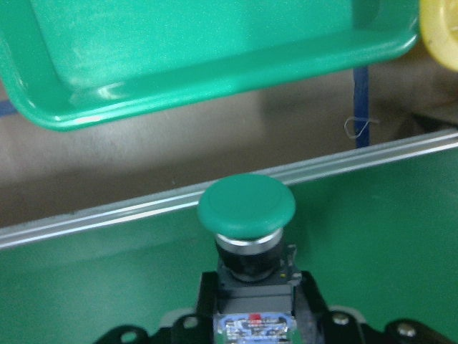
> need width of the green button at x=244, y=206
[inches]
1.6
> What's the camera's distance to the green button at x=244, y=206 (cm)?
13.5
